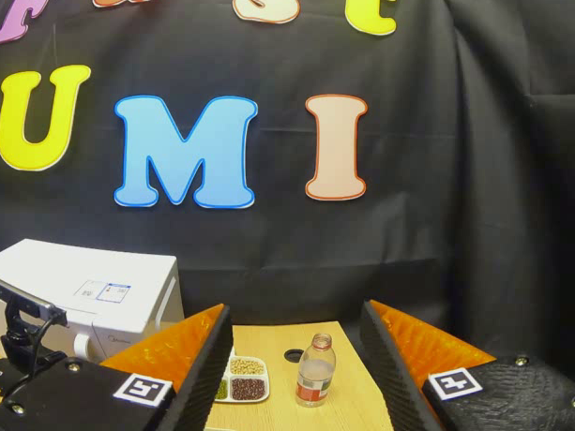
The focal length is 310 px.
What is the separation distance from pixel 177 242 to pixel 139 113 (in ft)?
1.074

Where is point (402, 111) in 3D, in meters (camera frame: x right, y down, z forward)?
(0.281, -0.281, 0.644)

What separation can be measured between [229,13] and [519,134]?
2.355 ft

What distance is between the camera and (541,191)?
441 millimetres

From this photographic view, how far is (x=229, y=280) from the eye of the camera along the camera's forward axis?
0.666 meters

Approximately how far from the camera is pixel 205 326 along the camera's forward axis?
12.8 centimetres

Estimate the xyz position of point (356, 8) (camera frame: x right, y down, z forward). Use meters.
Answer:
(0.178, -0.588, 0.571)

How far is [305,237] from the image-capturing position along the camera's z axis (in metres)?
0.680

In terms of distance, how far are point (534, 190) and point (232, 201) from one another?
647 mm

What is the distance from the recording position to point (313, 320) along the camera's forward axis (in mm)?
714

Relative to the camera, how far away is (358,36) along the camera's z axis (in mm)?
592

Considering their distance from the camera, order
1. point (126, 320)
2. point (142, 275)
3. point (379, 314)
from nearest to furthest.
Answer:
point (379, 314) → point (126, 320) → point (142, 275)

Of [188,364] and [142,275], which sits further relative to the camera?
[142,275]

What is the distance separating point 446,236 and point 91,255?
2.632 ft

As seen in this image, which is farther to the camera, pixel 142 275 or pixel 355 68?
pixel 355 68

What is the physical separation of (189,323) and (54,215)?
0.641 meters

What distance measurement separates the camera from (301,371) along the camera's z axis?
39.0 centimetres

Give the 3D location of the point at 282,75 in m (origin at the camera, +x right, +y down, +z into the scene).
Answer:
(-0.011, -0.346, 0.588)

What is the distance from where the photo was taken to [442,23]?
22.69 inches

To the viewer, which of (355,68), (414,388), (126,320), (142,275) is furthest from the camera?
(355,68)

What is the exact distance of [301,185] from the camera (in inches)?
25.77

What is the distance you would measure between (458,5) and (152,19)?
80.3 centimetres

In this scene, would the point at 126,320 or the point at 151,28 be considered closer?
the point at 126,320
